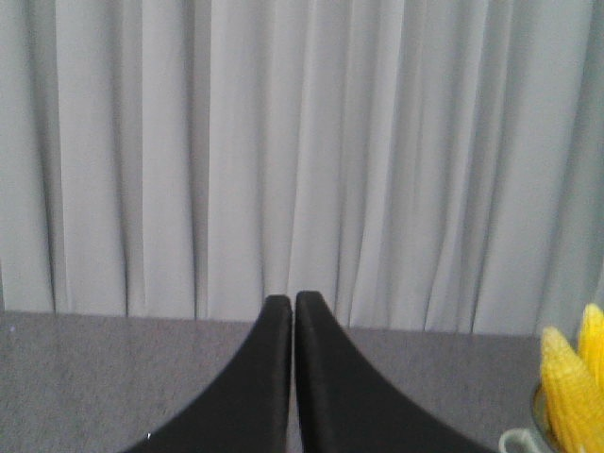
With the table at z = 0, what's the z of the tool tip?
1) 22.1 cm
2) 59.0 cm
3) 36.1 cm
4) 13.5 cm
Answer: 3)
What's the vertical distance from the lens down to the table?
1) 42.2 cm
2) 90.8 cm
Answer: 1)
